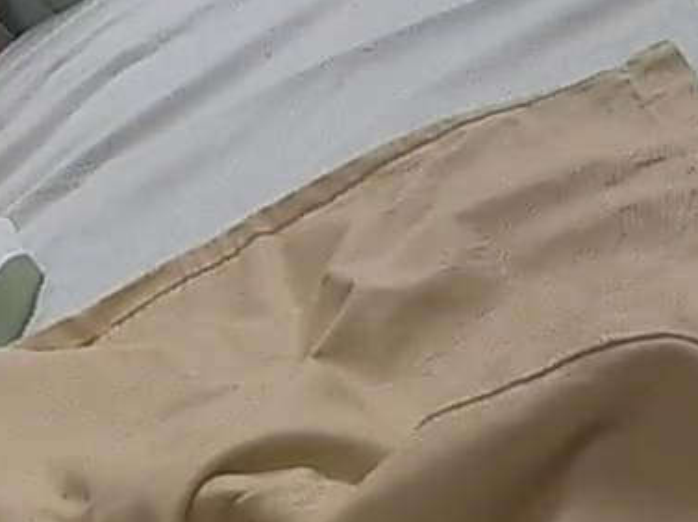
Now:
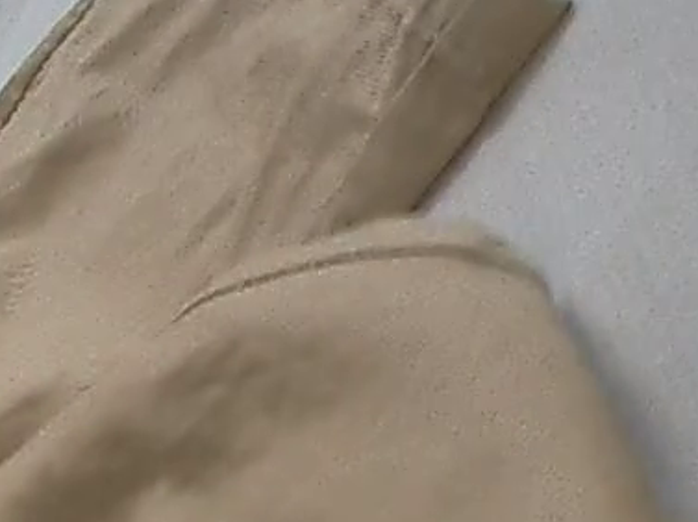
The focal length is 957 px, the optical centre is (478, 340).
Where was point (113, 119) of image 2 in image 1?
[483, 281]
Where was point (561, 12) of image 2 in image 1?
out of view
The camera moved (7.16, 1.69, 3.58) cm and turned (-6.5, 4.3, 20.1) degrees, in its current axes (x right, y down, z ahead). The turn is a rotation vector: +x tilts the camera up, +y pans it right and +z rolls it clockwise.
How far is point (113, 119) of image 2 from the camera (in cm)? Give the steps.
In image 1: (483, 281)
Lens distortion: too large to triangulate
Depth by eye ≈ 26.7 cm
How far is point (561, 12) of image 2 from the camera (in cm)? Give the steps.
In image 1: out of view, so can't triangulate
Depth by eye ≈ 16.8 cm
